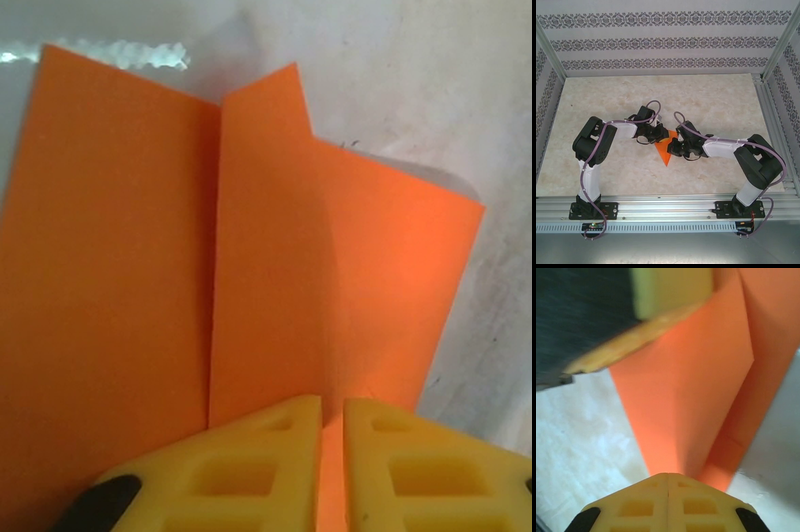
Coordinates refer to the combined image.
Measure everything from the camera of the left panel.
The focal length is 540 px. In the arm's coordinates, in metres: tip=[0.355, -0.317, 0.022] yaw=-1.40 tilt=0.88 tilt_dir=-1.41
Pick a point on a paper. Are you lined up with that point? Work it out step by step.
Paper: pixel (120, 291)
Going straight down, the gripper lands at: (314, 409)
Error right in the picture ≈ -0.030 m
Error up in the picture ≈ 0.039 m
Picture right, in the arm's axes = (cos(yaw), sin(yaw)) = (cos(-1.40), sin(-1.40)) = (0.170, -0.985)
Picture up, in the arm's axes = (-sin(yaw), cos(yaw)) = (0.985, 0.170)
Move = error right * picture right + error up * picture up = -0.030 * (0.170, -0.985) + 0.039 * (0.985, 0.170) = (0.033, 0.036) m
Target = tip + move = (0.355, -0.317) + (0.033, 0.036) = (0.388, -0.281) m
Distance to move = sqrt(0.033^2 + 0.036^2) = 0.049 m
Lined up (within 0.02 m)? 0.049 >= 0.02, so no
